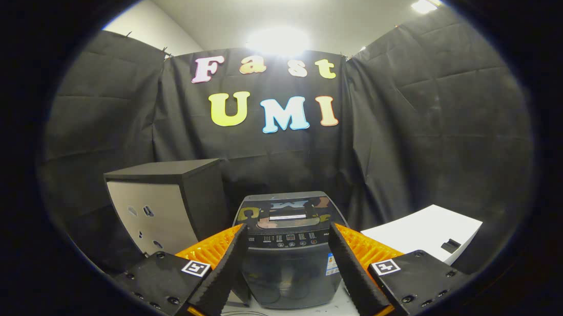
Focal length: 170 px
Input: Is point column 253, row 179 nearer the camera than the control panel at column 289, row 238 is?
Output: no
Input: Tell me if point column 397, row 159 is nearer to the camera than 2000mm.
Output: yes
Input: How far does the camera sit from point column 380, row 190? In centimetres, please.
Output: 96.8cm
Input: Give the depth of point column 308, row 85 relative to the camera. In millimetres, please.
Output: 1286mm
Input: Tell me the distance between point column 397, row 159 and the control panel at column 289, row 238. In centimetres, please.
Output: 89.7cm
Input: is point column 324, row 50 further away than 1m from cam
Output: yes
